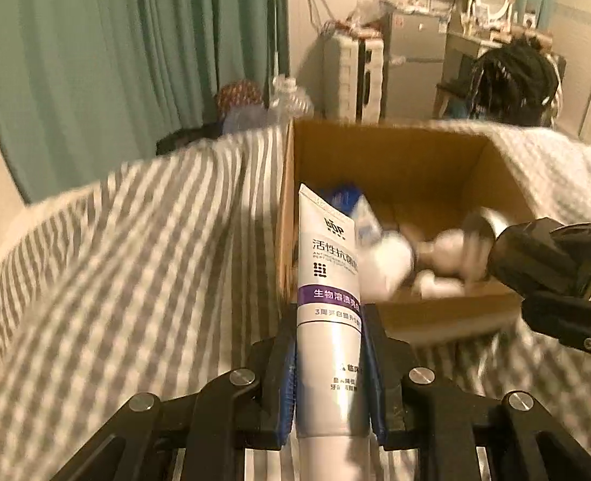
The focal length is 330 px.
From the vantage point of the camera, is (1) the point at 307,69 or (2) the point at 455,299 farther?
(1) the point at 307,69

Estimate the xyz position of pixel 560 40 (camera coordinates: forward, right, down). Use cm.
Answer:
(163.5, 205.5, -159.2)

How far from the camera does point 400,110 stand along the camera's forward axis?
1.777 metres

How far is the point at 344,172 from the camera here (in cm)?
34.6

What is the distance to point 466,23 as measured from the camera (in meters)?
1.594

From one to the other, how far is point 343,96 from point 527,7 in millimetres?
1792

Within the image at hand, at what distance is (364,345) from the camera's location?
0.333 feet

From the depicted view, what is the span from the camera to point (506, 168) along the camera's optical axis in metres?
0.273

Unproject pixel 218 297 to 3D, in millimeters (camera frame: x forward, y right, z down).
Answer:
(274, -65, 48)

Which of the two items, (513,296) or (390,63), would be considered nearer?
(513,296)

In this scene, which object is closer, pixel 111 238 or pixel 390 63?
pixel 111 238

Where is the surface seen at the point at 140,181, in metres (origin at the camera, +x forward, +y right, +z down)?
(0.314, -0.162, -0.058)

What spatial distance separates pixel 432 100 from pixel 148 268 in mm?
1955

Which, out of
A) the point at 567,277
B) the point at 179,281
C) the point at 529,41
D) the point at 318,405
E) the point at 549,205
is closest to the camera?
the point at 318,405

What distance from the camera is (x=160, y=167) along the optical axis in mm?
350

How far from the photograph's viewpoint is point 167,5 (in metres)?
1.467

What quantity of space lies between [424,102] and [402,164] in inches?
67.34

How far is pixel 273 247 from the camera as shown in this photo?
0.326 m

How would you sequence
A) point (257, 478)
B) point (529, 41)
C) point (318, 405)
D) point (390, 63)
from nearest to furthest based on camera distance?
point (318, 405) < point (257, 478) < point (529, 41) < point (390, 63)

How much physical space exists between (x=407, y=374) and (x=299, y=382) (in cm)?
3.4

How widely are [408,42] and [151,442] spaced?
1.951 meters

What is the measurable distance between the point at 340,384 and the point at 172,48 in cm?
214.8

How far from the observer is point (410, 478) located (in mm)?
179
